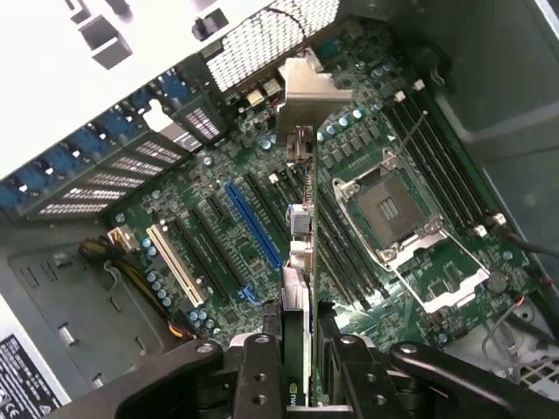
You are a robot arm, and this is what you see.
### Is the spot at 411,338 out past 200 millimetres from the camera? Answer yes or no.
Yes.

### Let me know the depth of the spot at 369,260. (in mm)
327 millimetres.

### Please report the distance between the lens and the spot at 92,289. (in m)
0.261 metres.

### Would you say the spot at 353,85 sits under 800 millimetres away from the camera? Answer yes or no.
Yes.

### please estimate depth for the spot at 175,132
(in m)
0.252 metres.

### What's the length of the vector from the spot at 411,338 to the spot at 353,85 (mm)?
248 millimetres.

